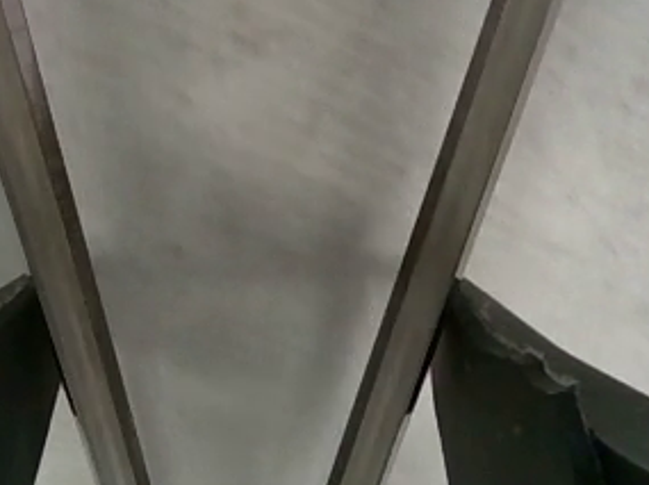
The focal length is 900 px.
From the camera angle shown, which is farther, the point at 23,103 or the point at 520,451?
the point at 23,103

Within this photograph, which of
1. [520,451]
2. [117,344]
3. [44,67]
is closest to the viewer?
[520,451]

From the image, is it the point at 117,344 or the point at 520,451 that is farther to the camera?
the point at 117,344

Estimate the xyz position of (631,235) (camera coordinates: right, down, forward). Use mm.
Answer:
(54, -1, 159)

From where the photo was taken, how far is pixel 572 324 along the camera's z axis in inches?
6.61

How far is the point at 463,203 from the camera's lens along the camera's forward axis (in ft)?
0.479

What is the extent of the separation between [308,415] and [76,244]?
0.057 metres

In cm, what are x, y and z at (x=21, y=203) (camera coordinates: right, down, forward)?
(-4.8, -0.6, 13.8)

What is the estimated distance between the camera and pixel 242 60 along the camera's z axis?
0.136 metres

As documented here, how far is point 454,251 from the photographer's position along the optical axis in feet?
0.486

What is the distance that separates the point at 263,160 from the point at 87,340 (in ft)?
0.134

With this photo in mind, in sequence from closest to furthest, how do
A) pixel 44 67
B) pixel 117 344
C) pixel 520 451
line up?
pixel 520 451
pixel 44 67
pixel 117 344

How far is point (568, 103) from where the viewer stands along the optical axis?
0.145 meters

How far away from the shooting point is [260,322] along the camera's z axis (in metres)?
0.161

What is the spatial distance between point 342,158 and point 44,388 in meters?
0.060

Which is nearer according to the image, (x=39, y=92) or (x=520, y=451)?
(x=520, y=451)

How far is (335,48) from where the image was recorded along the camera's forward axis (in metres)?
0.137

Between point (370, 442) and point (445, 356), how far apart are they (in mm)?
34

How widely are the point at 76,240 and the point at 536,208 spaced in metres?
0.078

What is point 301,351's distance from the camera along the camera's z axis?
6.50 inches

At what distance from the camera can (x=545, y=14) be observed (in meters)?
0.135

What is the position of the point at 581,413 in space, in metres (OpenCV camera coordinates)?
(0.025, 0.017, 0.090)
